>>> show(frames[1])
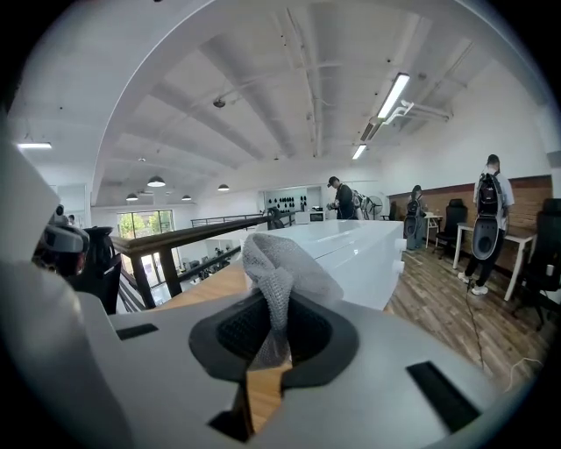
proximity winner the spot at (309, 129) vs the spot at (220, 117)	the spot at (220, 117)
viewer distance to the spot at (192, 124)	2.8 metres
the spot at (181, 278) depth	0.6 metres
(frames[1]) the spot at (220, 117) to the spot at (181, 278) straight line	4.3 metres
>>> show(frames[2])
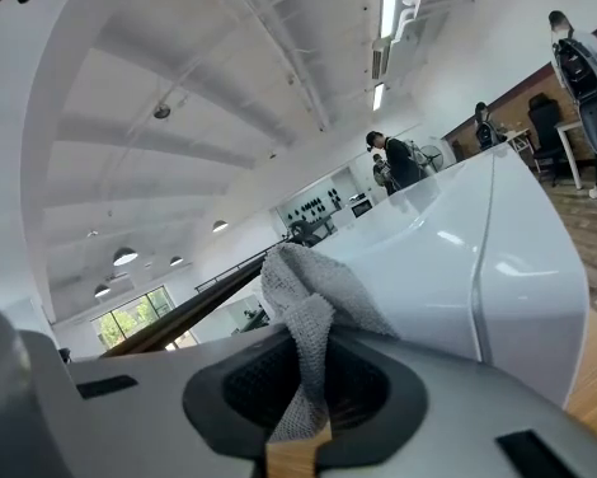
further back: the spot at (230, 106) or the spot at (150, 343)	the spot at (230, 106)
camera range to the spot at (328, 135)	5.6 metres
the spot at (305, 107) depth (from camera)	4.0 metres
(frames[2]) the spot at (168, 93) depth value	1.6 metres
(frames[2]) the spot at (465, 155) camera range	3.4 metres
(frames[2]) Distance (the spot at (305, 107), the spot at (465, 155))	4.1 metres
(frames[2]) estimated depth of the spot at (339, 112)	4.9 metres
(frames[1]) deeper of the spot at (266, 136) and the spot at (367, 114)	the spot at (266, 136)
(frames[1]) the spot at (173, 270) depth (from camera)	0.6 metres
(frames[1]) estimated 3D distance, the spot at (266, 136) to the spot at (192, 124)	2.5 metres
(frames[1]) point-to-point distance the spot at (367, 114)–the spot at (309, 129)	1.7 metres
